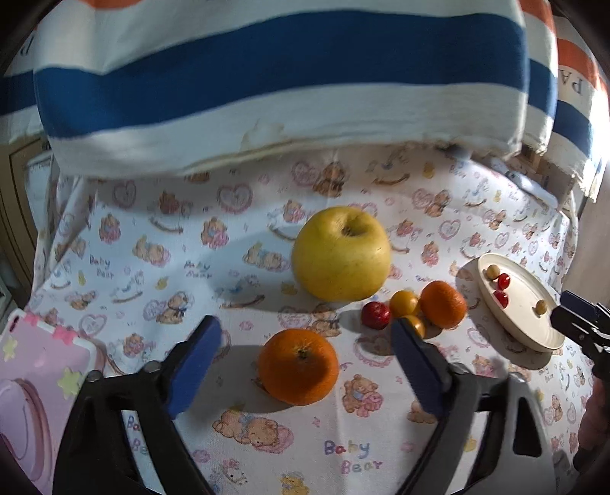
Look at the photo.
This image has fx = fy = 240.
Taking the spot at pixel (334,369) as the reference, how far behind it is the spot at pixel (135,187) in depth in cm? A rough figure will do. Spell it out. Seven centimetres
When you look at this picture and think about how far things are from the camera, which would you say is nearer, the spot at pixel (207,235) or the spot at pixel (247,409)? The spot at pixel (247,409)
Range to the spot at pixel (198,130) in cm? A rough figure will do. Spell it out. Thirteen centimetres
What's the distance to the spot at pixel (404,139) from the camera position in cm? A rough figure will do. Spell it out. Fourteen centimetres
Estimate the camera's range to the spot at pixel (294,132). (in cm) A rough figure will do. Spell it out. Fourteen centimetres
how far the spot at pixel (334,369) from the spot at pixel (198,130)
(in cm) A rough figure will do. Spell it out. Seventeen centimetres
